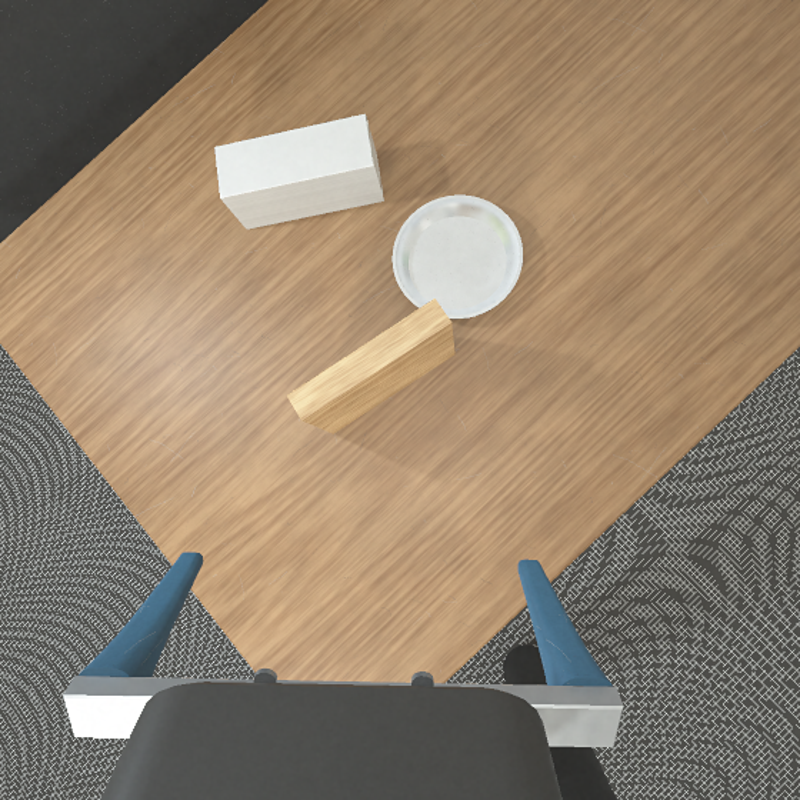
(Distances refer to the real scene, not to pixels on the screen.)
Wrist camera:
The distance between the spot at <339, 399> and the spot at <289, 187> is 8.0 inches.
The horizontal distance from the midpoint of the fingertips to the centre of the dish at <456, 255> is 9.0 inches.
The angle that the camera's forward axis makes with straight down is 11 degrees.
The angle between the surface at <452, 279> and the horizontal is 0 degrees.
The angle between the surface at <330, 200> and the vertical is 0 degrees.
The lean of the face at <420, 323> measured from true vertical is 90 degrees.
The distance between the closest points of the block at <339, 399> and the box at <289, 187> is 5.6 inches.
